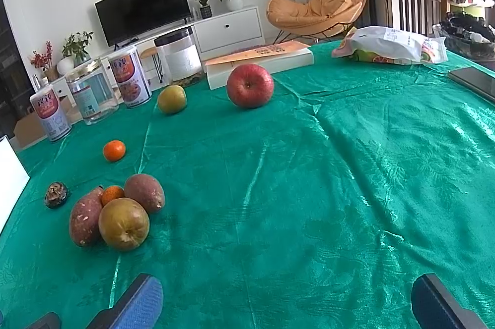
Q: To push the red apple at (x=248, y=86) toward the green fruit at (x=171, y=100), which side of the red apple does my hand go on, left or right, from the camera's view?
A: Right
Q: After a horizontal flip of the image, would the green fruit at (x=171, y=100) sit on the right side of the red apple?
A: Yes
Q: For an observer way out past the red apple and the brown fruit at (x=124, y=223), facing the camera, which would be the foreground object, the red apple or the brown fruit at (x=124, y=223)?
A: The red apple
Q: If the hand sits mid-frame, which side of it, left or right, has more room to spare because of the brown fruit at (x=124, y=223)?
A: Right
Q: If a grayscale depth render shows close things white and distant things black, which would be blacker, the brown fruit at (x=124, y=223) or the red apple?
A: The red apple
